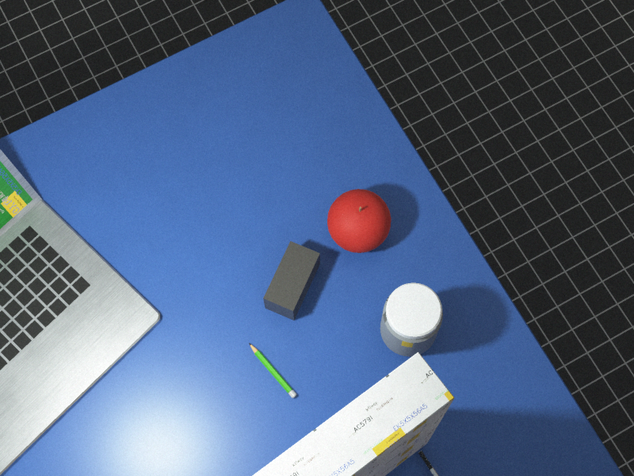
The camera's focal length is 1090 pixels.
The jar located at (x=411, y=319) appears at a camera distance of 1.22m.
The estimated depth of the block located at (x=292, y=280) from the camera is 1.29m.
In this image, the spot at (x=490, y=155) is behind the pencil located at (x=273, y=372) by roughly 0.86m.
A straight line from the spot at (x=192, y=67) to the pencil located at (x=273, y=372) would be 0.42m long.
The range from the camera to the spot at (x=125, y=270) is 1.34m.
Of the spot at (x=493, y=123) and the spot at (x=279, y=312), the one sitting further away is the spot at (x=493, y=123).
